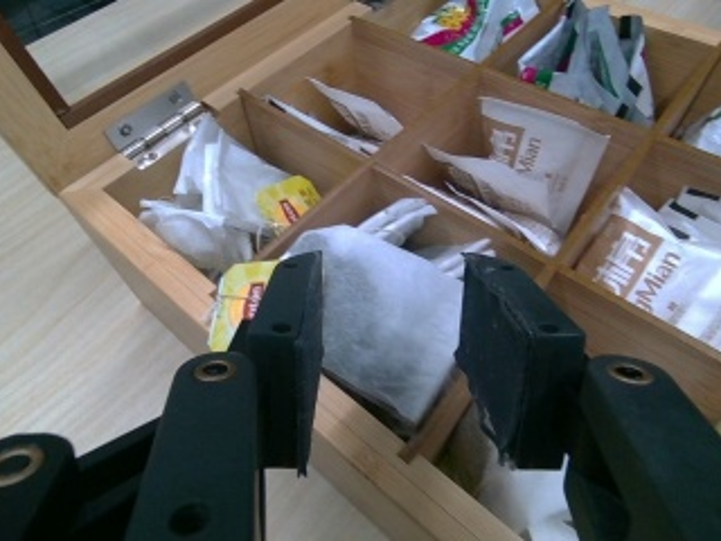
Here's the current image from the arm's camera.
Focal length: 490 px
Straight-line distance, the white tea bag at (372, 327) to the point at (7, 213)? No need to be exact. 26 cm.
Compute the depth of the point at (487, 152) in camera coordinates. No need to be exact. 21 cm.
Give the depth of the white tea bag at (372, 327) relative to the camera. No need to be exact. 13 cm.
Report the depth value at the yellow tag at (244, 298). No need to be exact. 14 cm.
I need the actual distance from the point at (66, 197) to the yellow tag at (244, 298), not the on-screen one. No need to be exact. 9 cm.
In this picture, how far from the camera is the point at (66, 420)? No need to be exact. 20 cm.
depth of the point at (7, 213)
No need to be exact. 28 cm.
